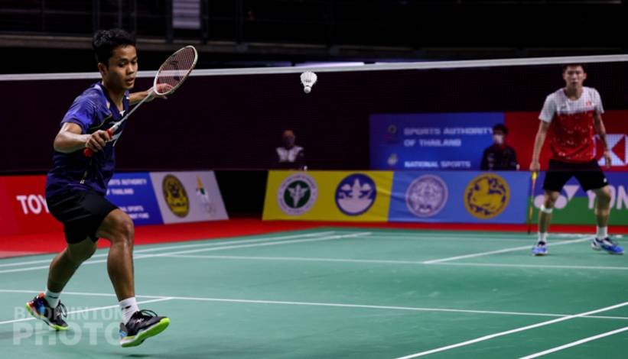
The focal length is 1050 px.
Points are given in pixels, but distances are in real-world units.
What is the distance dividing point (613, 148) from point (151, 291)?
39.8 feet

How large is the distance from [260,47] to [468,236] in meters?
7.47

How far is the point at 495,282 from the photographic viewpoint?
997 cm

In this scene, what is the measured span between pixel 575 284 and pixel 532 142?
10922mm

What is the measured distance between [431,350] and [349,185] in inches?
516

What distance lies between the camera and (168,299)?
29.6 ft

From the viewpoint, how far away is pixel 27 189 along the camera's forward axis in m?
17.2

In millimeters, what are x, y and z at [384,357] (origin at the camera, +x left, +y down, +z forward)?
(-413, 1045, 6195)

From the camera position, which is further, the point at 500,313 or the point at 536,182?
the point at 536,182

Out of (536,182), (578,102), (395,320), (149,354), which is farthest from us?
(536,182)

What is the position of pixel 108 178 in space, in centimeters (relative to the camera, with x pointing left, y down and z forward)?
(134, -1, 686)

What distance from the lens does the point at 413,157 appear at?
21.5 m

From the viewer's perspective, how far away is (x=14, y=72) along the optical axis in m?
21.1

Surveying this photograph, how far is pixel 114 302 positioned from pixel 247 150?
10044 mm

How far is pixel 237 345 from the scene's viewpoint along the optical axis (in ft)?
21.9

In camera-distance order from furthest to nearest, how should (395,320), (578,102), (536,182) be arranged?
1. (536,182)
2. (578,102)
3. (395,320)

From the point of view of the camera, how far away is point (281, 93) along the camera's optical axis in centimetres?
2066

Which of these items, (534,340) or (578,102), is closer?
(534,340)

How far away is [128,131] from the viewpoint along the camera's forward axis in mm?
21312

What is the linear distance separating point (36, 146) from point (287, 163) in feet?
17.2

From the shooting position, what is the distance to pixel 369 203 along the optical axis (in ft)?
63.5

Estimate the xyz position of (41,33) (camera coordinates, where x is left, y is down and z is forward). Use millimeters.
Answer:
(5128, -2744, 19859)

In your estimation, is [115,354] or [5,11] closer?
[115,354]
